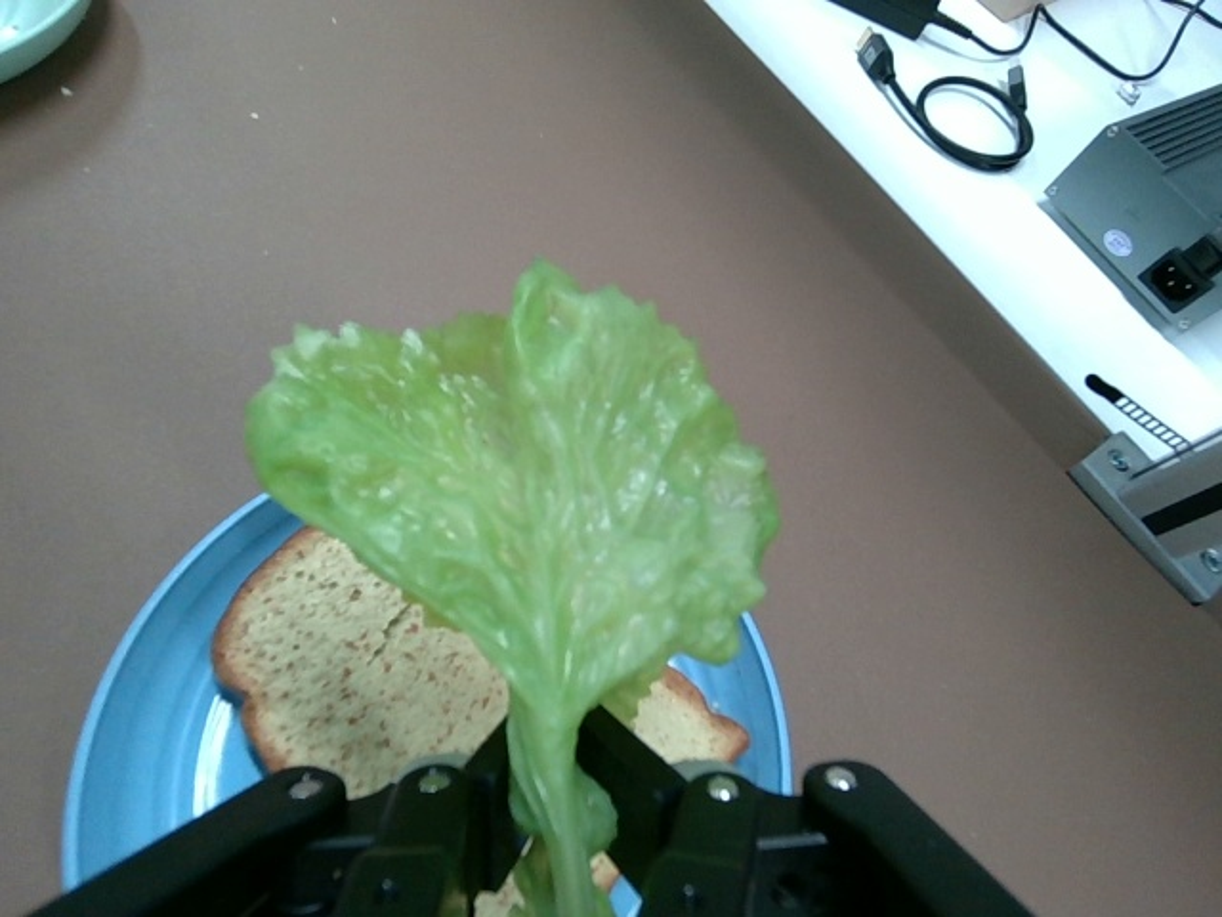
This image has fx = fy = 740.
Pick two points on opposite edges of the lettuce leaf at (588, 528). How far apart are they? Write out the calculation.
Real span ~ 6.9 cm
Edges: (449, 624), (736, 427)
Apparent span = sqrt((736 - 449)**2 + (624 - 427)**2) = 348 px
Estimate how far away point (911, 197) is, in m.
0.45
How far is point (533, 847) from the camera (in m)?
0.12
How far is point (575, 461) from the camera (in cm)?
13.6
